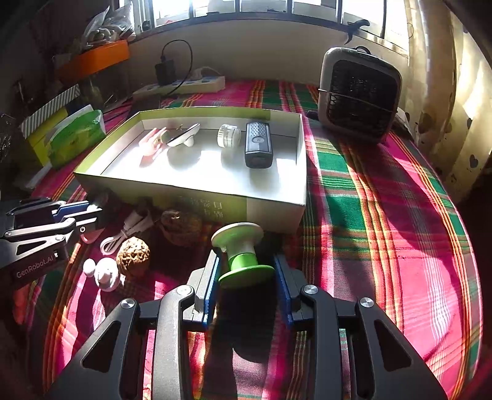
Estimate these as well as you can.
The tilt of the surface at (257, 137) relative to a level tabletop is 3 deg.
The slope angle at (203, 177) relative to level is 1 deg.
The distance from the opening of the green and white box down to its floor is 4 cm.
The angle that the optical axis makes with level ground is 49 deg.
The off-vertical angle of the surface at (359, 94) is 10 deg.
